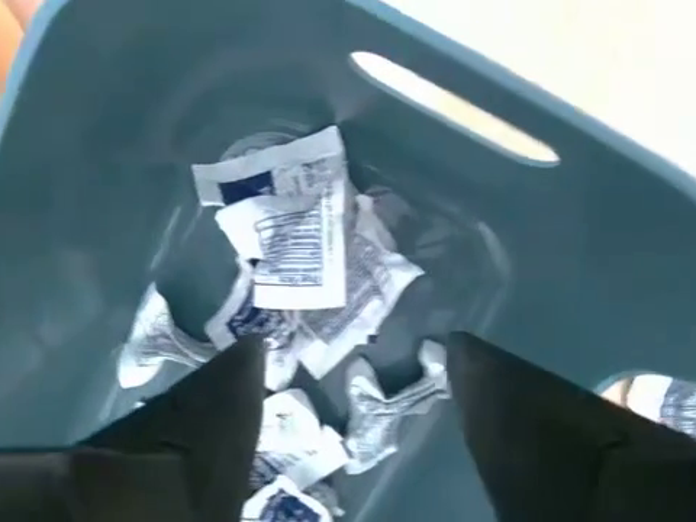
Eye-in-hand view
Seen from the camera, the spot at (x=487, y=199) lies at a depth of 5.7 in.
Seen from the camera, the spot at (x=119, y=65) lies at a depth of 3.6 in.
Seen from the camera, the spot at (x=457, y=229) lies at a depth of 6.2 in.
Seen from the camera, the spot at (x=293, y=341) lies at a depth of 5.7 in.
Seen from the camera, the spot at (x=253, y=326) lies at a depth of 5.8 in.
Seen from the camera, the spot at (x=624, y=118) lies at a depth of 6.3 in.
